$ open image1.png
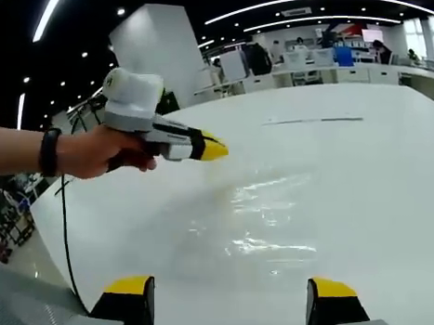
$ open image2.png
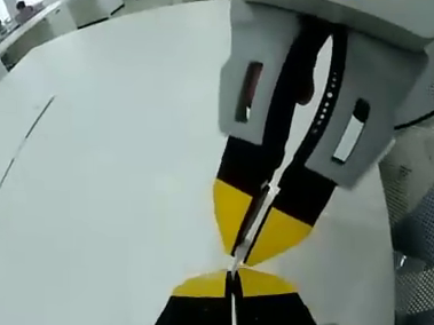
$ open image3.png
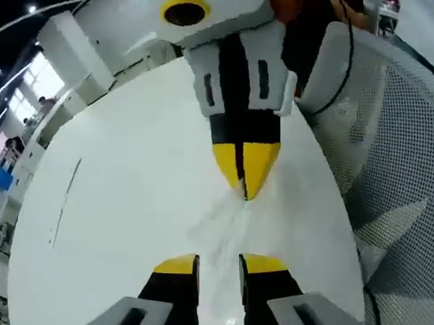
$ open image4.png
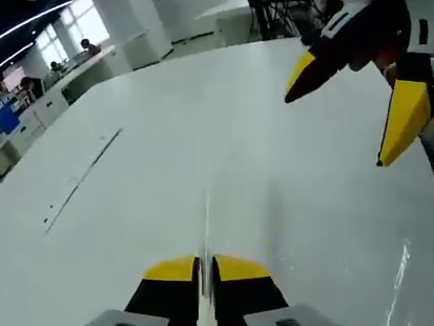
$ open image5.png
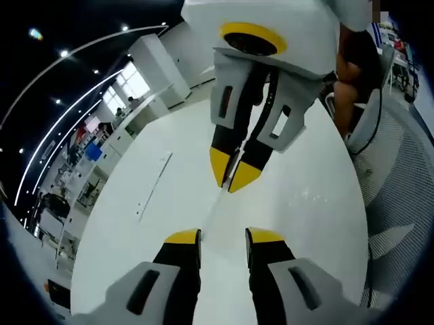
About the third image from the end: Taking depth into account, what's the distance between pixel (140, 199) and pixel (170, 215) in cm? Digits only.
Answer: 6.9
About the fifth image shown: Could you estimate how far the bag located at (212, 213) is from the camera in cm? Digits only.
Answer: 30.5
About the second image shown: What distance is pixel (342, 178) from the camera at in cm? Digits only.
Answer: 9.0
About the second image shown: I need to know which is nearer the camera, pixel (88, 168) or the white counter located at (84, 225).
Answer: white counter located at (84, 225)
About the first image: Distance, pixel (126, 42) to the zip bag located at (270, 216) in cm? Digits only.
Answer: 315.5
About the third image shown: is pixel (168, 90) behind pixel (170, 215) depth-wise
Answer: Yes
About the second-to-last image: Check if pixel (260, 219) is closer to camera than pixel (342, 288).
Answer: No
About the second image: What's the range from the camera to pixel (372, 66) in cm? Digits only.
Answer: 6.8
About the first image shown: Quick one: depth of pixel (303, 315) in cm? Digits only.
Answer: 11.6
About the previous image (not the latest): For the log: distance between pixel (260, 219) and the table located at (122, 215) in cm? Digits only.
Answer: 19.0
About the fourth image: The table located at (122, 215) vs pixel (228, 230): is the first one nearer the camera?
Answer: No
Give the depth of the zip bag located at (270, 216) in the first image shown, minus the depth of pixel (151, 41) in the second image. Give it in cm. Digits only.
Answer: -25.4
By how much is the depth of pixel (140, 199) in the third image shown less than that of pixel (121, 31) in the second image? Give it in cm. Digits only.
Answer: 30.8
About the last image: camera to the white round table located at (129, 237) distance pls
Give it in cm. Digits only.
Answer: 34.5
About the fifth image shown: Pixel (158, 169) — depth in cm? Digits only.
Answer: 51.6
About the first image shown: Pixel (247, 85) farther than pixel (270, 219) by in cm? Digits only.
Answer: 203.9
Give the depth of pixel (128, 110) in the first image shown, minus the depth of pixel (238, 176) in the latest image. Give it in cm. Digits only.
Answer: 8.0
